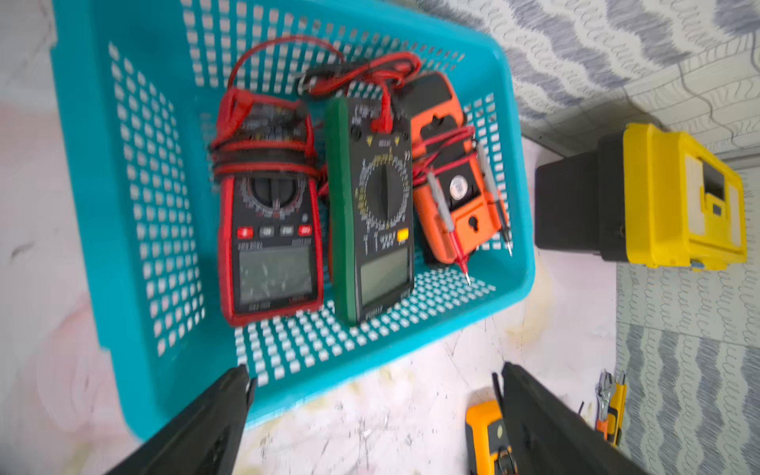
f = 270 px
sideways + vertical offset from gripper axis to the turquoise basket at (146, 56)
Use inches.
Aligning the claw with the turquoise basket at (146, 56) in the gripper frame takes 6.0 inches left and 4.1 inches up.

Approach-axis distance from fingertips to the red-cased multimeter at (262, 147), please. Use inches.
5.7 inches more.

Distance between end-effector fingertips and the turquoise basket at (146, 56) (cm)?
I'd put it at 23.6 centimeters.

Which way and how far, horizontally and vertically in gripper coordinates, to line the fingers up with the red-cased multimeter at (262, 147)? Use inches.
The gripper should go 3.3 inches left and 2.0 inches up.

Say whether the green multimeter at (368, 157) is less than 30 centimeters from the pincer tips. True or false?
True

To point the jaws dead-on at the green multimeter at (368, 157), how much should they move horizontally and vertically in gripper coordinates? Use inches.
To center the green multimeter at (368, 157) on the tool axis, the gripper moves 0.2 inches left and 1.7 inches up.

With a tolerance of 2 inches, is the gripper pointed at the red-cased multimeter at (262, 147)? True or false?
False

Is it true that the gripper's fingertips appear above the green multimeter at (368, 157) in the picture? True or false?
False.

